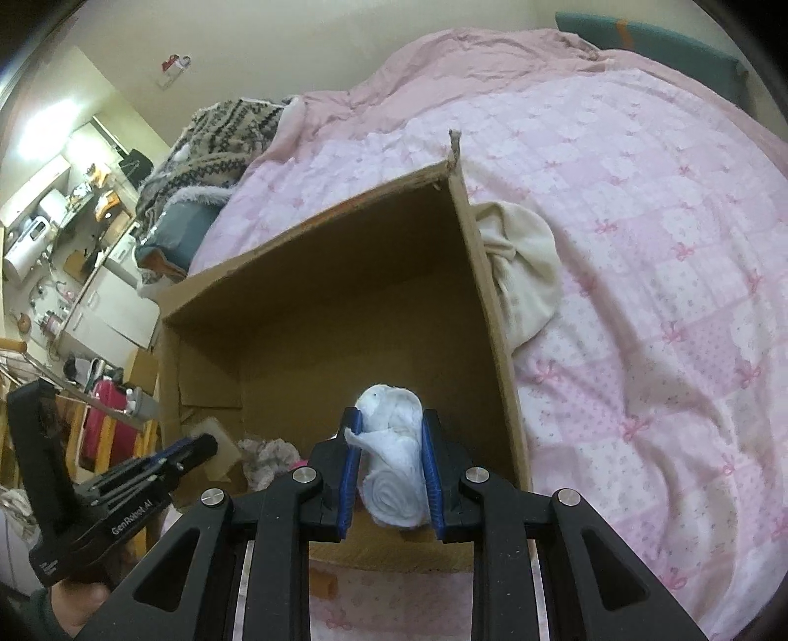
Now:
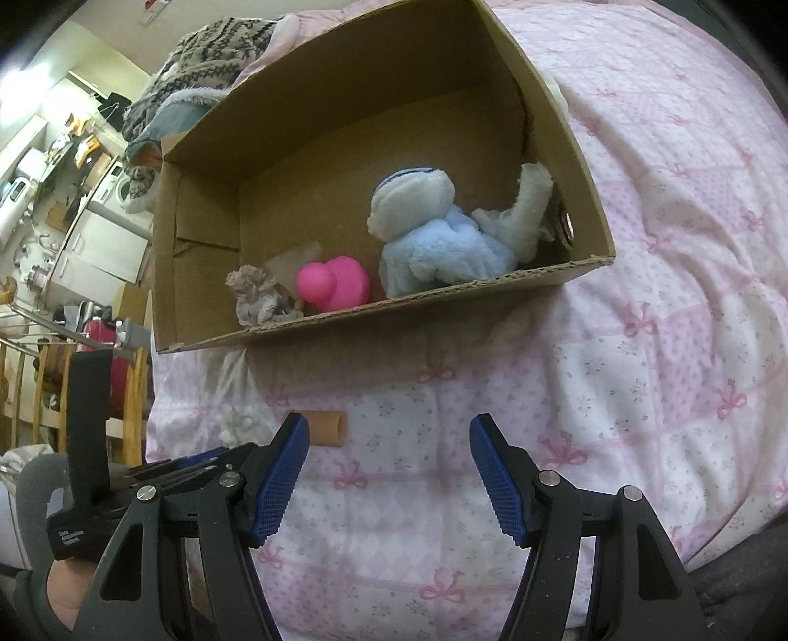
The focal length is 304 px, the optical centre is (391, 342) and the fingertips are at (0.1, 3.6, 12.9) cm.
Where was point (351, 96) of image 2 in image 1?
[338, 280]
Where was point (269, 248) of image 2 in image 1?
[268, 415]
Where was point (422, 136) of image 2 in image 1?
[407, 327]
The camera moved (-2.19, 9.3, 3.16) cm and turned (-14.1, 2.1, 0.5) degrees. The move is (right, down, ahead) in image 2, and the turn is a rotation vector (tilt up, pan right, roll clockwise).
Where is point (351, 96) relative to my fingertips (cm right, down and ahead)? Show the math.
Same point in image 1: (338, 280)
Lens distortion: too large to triangulate
Estimated depth ≈ 18.1 cm
Right of the camera ≈ -3.2 cm
Down from the camera ≈ -19.4 cm
Offset = (right, down, depth) - fingertips = (-3.2, -19.4, 18.1) - (0.1, 3.6, 12.9) = (-3.3, -23.0, 5.2) cm
Between the fingers? no
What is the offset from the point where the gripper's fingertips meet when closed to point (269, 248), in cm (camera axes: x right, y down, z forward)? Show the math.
Same point in image 1: (268, 415)
Lens distortion: too large to triangulate
Estimated depth ≈ 25.8 cm
Right of the camera ≈ -11.4 cm
Down from the camera ≈ -8.7 cm
Offset = (right, down, depth) - fingertips = (-11.4, -8.7, 25.8) - (0.1, 3.6, 12.9) = (-11.5, -12.3, 12.9) cm
Between the fingers? no
